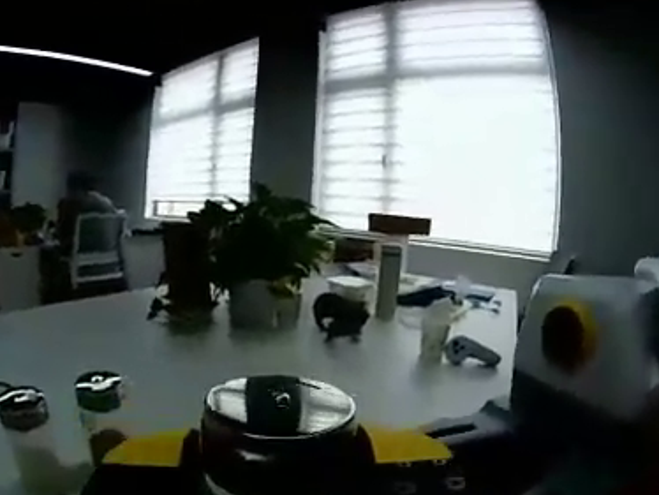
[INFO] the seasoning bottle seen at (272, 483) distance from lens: 8cm.
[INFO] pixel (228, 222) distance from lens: 91cm.
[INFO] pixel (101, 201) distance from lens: 230cm.
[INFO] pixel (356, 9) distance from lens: 245cm.
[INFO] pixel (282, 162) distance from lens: 285cm.
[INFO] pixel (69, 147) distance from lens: 399cm.
